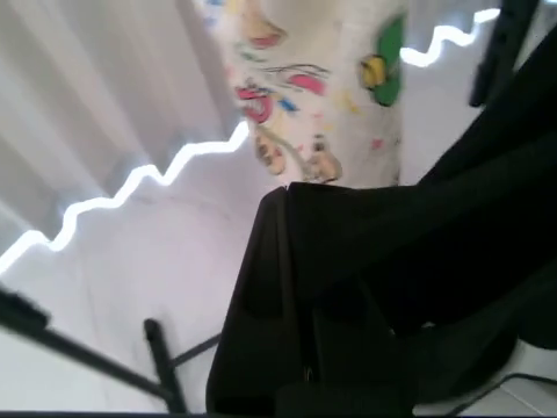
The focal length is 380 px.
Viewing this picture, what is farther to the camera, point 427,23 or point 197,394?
point 427,23

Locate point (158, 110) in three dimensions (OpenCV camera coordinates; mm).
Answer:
(-368, -297, 1132)

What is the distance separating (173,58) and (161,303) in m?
0.67

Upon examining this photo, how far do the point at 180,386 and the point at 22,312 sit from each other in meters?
0.48

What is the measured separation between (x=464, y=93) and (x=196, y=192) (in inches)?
35.01

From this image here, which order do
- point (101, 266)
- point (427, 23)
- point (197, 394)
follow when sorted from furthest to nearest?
point (427, 23), point (101, 266), point (197, 394)

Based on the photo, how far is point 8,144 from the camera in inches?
37.15

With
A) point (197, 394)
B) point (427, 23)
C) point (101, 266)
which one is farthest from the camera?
point (427, 23)

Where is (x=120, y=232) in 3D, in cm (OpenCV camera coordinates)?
(-46.9, 7.2, 108.5)

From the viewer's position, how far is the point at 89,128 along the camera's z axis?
103.8 centimetres

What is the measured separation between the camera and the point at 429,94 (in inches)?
48.16

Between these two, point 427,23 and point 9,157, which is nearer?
point 9,157

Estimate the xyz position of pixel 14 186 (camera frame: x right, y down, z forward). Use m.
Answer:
(-0.745, -0.063, 1.013)

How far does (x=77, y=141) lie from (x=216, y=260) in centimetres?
53.3

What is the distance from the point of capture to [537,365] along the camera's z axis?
0.74 metres

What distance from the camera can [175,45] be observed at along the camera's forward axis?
1.01 meters

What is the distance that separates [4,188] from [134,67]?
1.646 ft

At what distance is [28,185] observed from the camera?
1.04m

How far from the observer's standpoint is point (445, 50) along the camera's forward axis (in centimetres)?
132.9

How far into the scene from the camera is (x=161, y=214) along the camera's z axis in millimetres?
1101

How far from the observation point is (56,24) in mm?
824

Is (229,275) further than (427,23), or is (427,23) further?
(427,23)

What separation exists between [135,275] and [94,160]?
15.50 inches
